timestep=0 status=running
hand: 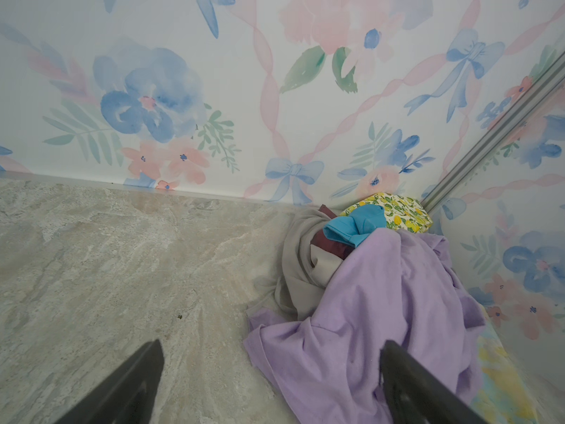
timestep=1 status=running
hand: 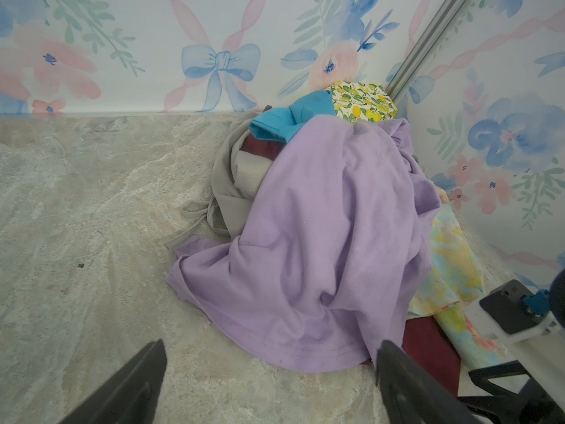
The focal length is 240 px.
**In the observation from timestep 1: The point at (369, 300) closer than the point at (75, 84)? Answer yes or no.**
yes

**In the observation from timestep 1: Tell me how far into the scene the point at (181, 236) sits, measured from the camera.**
27.9 centimeters.

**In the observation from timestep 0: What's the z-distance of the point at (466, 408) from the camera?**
That's 6.3 centimeters.

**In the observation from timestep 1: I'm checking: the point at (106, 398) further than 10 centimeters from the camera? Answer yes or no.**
no

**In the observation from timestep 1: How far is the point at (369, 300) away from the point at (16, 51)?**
Around 49.2 centimeters.

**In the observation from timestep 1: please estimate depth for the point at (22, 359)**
Approximately 18.5 centimeters.

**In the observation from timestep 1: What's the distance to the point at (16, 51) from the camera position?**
The depth is 27.9 centimeters.

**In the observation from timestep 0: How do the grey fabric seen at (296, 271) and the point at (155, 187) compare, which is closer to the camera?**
The grey fabric seen at (296, 271) is the nearer one.

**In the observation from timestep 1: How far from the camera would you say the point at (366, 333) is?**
Its depth is about 24.5 centimeters.

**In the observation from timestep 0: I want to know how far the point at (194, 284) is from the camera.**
About 33.5 centimeters.

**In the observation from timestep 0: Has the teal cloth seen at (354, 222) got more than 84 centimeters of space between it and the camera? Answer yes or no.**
no

